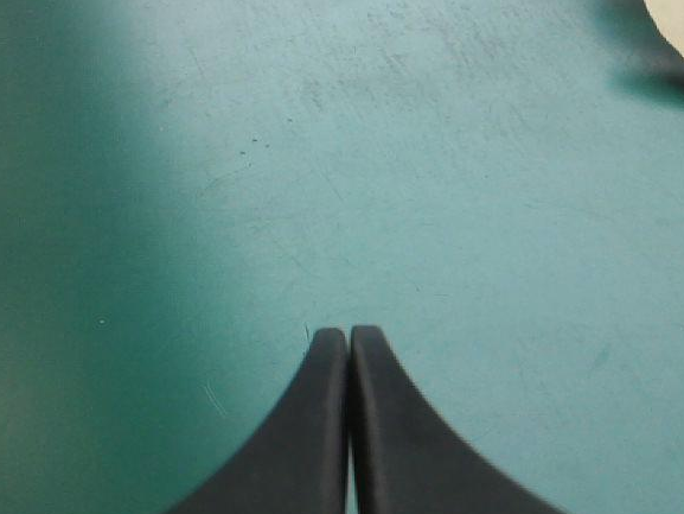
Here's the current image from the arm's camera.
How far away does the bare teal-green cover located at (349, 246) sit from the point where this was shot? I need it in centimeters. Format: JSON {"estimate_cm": 33.1}
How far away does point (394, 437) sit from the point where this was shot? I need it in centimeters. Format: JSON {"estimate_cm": 7.9}
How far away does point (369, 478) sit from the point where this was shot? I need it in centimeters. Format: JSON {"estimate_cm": 7.6}
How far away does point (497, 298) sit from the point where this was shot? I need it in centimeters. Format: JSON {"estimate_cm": 30.9}
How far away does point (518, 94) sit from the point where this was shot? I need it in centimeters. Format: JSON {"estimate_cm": 40.0}
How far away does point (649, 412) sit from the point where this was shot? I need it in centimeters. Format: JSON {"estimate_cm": 27.3}
